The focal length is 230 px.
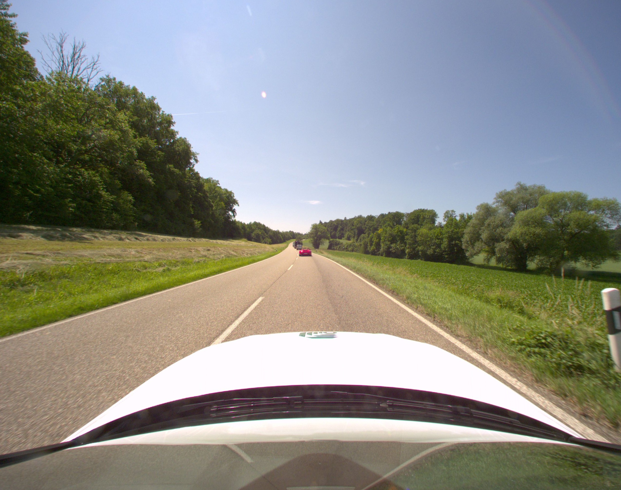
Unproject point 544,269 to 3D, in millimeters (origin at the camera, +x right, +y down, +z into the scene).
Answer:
(59777, 6538, 60427)

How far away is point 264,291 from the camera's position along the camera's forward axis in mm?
7877

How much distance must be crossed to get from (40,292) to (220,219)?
7757 cm

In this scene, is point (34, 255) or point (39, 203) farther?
point (39, 203)

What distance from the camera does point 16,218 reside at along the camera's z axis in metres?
16.1

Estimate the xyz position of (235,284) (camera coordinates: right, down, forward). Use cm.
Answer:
(-326, 165, 958)

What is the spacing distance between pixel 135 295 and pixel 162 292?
809 millimetres

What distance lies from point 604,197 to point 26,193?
9085 centimetres

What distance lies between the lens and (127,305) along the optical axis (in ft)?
21.0

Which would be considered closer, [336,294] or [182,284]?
[336,294]

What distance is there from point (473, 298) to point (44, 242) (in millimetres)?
18324

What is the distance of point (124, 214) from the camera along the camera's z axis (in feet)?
88.2

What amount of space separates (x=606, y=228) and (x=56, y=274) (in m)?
80.7

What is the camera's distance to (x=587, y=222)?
50666 millimetres

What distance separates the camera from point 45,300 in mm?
6704

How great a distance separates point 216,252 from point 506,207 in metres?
77.2

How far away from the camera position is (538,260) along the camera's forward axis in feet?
199

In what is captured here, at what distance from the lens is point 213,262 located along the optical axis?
19118 mm

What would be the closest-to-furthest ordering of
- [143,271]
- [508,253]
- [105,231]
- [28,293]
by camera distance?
[28,293], [143,271], [105,231], [508,253]

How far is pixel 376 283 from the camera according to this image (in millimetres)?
9193

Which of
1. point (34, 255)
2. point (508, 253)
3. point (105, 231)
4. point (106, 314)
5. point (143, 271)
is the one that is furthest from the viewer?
point (508, 253)

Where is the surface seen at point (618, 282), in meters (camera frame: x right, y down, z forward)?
(61.29, 7.85, 46.83)

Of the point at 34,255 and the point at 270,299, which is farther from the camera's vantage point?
the point at 34,255
